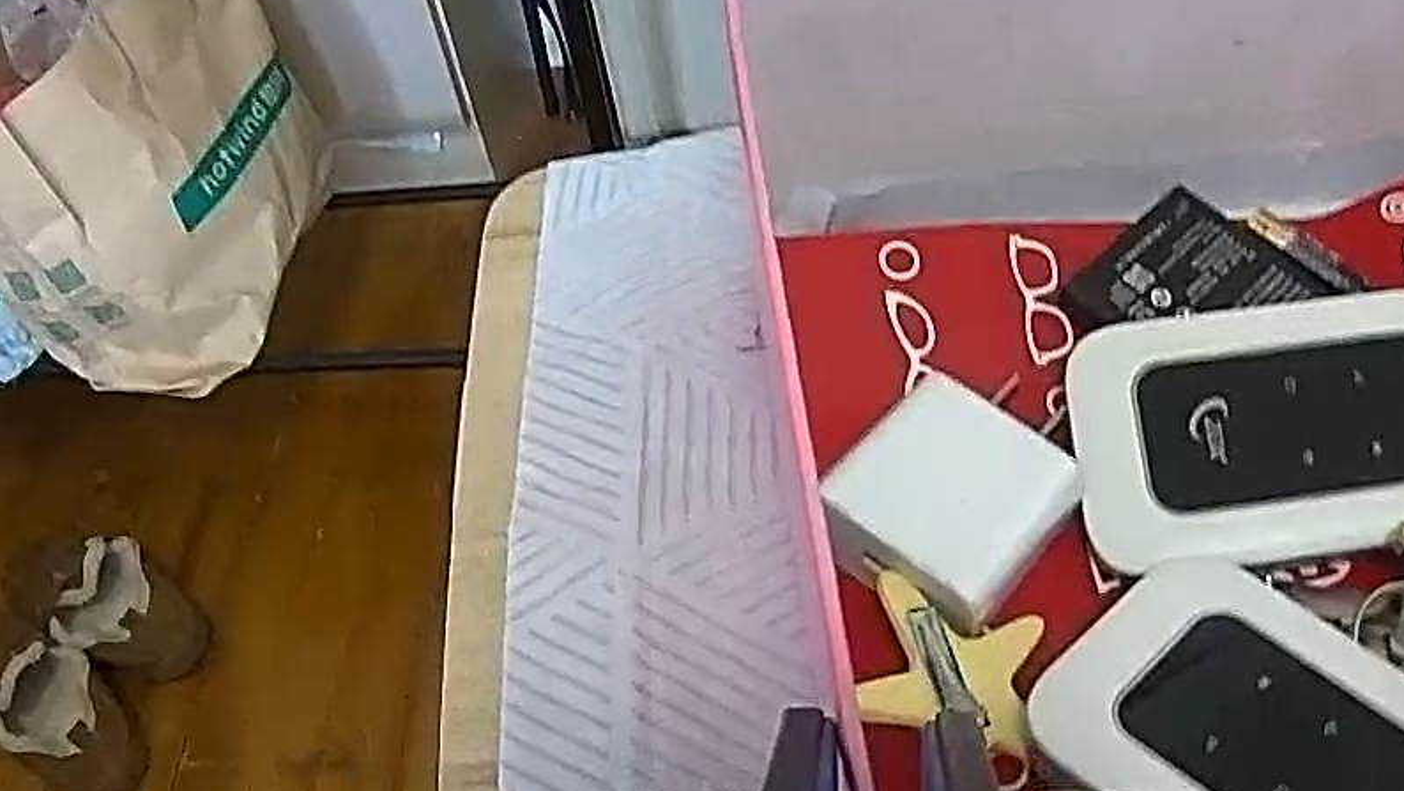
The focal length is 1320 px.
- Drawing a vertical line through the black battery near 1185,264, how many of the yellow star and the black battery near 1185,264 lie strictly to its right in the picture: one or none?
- none
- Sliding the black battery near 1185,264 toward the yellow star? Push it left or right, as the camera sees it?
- left
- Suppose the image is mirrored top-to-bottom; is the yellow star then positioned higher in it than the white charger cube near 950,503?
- yes
